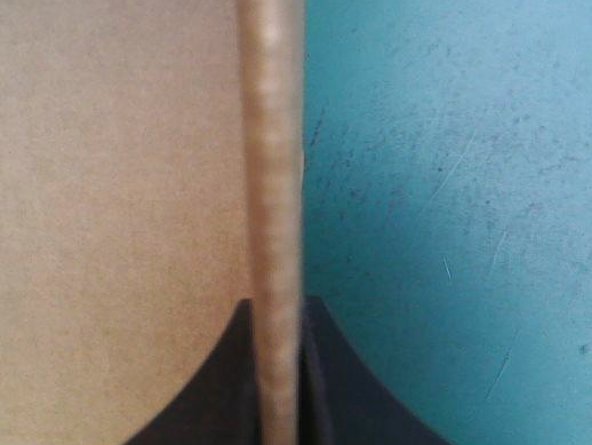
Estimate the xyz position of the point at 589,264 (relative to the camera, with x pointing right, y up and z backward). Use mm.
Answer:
(150, -21, -300)

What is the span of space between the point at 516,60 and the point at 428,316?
6.00 inches

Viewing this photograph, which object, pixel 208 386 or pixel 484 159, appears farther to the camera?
pixel 484 159

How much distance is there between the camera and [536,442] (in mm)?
298

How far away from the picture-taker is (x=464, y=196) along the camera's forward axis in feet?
1.056

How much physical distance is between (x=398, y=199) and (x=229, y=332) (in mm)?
242

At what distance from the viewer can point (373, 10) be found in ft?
1.142

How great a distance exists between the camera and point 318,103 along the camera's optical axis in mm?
352

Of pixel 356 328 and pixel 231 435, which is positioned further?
pixel 356 328

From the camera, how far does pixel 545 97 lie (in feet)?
1.034

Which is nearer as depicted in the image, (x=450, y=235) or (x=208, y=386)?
(x=208, y=386)

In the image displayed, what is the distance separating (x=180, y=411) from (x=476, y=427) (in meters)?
0.266

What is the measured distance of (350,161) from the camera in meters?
0.342

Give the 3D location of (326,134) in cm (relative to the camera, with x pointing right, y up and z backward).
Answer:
(1.9, 5.5, -34.8)

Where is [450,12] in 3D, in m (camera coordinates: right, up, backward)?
(0.092, 0.125, -0.335)

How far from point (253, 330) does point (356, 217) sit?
24.0cm

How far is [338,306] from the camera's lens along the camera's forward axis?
1.100 ft

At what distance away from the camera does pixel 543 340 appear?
303 mm

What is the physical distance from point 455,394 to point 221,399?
0.848 ft

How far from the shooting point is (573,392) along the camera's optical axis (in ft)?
0.971

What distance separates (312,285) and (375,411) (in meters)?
0.262
